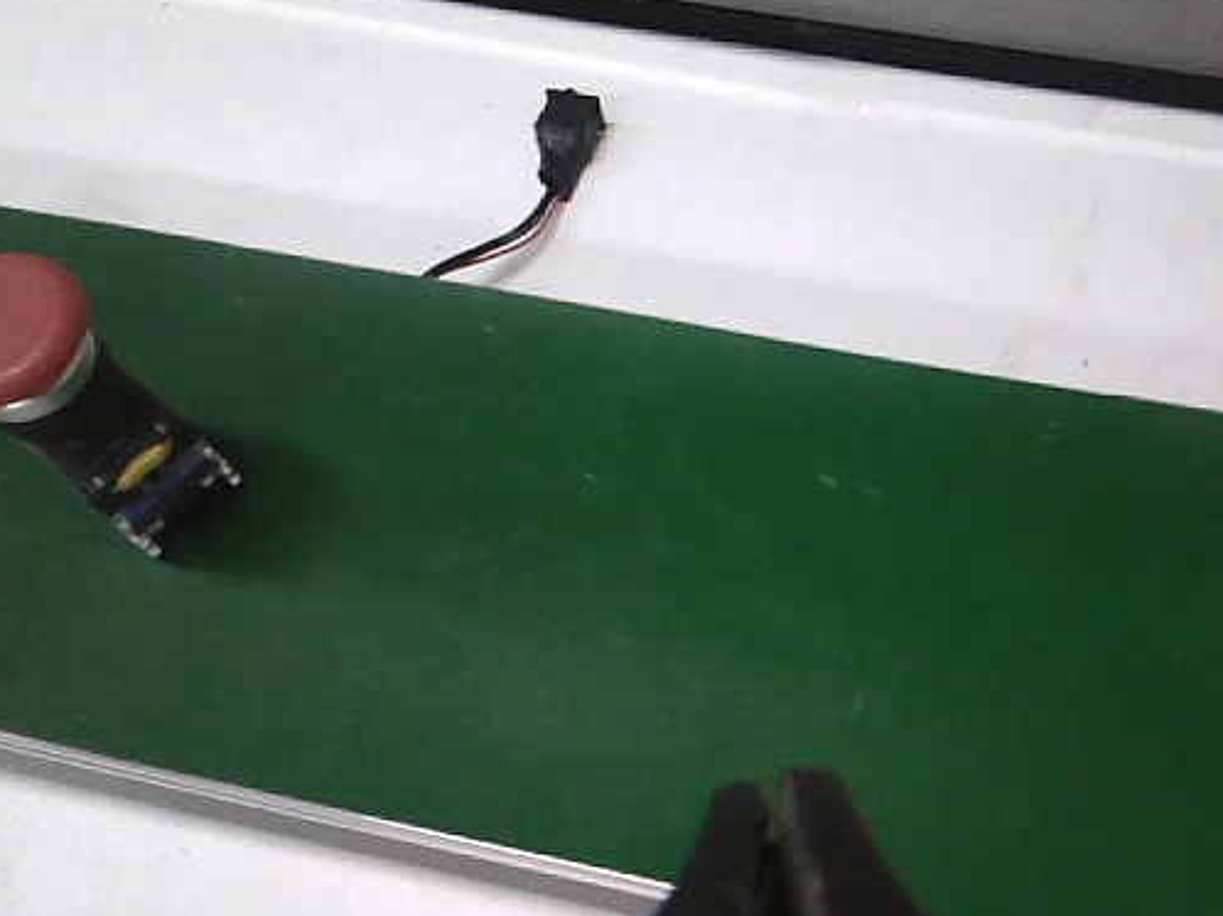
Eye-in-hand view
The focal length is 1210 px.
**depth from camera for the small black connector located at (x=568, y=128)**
approximately 43.8 centimeters

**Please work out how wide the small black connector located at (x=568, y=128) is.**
approximately 2.1 centimeters

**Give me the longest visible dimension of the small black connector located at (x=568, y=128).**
approximately 3.9 centimeters

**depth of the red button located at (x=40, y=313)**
approximately 25.0 centimeters

